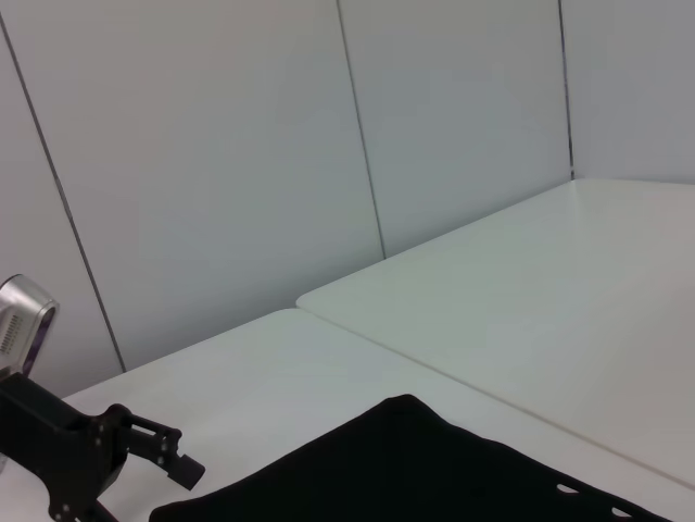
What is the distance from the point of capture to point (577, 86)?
109.6cm

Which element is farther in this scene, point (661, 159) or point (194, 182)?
point (661, 159)

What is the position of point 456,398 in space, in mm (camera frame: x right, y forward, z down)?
(90, 580, 119)

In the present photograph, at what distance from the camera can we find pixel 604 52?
3.398ft

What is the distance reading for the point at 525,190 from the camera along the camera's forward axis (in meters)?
1.13

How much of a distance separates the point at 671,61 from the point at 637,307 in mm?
470

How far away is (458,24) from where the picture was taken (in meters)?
0.98

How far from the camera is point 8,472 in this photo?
1.993ft

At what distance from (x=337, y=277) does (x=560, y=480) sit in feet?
1.84

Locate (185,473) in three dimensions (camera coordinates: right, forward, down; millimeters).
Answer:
(-123, 483, 153)

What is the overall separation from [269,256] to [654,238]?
1.650 ft

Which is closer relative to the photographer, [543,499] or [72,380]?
[543,499]

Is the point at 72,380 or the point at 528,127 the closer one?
the point at 72,380

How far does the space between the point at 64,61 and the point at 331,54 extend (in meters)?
0.33

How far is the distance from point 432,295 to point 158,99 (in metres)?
0.41

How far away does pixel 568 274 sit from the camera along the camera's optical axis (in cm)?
78.7

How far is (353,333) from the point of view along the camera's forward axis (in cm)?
75.2

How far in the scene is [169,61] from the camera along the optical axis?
78.8cm

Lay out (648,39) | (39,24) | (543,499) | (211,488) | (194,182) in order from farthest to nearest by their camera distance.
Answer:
(648,39) > (194,182) > (39,24) > (211,488) > (543,499)

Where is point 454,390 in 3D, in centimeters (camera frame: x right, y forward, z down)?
(9.0, 59.3, 11.5)

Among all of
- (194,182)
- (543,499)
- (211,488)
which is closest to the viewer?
(543,499)

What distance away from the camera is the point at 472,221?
1.08 metres

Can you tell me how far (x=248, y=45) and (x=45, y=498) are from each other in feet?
1.83
